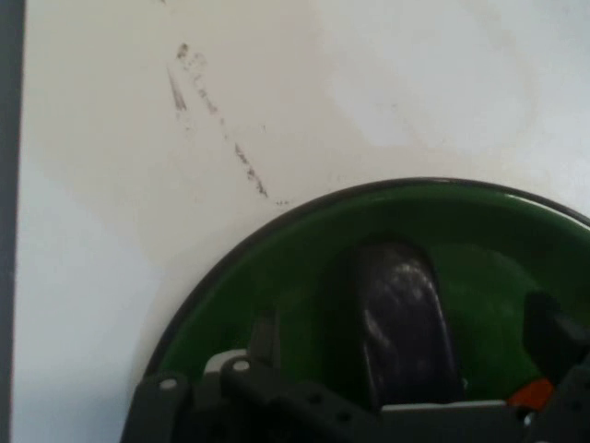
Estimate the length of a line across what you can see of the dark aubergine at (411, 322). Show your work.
Physical size ≈ 2.9 cm
Edges: (363, 335), (443, 315)
Apparent size = √((443 − 363)² + (335 − 315)²) = 82 px
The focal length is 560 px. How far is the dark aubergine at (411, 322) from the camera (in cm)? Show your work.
Distance = focal length × physical size / apparent size = 560 × 2.9 / 82 = 19.8 cm
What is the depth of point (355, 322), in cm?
20.1
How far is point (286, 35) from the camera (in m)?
0.25
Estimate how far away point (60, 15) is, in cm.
26.0
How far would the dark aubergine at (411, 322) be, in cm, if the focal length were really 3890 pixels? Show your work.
Distance = focal length × physical size / apparent size = 3890 × 2.9 / 82 = 137.6 cm
